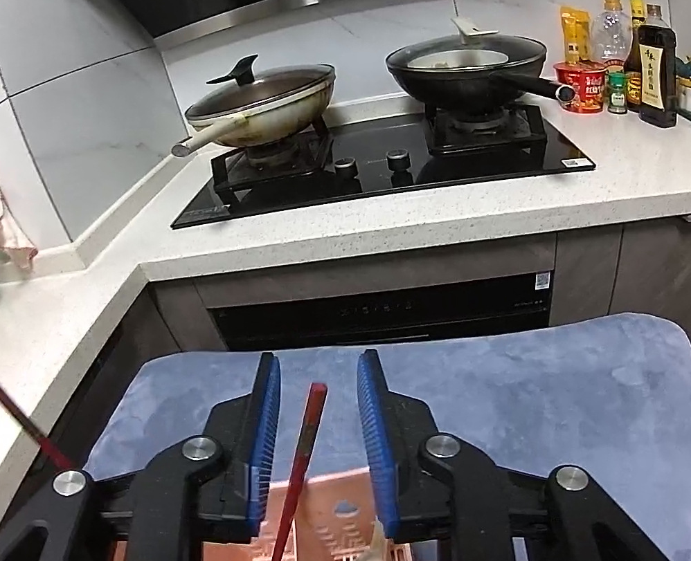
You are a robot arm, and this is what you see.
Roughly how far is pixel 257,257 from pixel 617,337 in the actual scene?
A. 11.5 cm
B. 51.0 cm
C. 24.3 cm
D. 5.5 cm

B

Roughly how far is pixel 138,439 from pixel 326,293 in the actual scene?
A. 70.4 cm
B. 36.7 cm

B

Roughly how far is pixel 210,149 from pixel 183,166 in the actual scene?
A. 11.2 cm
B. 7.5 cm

A

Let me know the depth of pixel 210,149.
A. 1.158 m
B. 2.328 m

A

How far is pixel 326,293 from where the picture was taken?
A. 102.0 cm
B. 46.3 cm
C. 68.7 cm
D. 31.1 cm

C

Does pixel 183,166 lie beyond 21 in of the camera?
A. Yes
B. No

A

